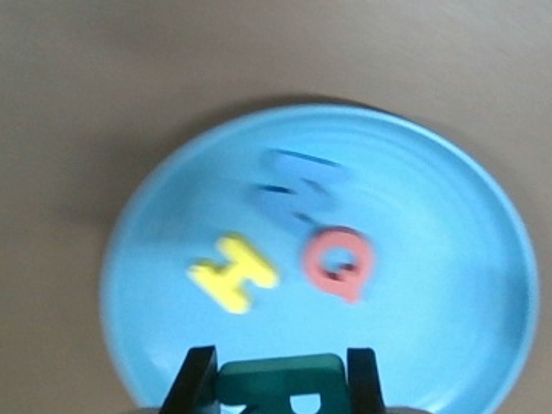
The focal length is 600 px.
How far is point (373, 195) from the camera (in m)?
0.276
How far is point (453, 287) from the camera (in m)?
0.289
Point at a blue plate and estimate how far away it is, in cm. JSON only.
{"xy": [445, 304], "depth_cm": 29.1}
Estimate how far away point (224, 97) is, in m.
0.268
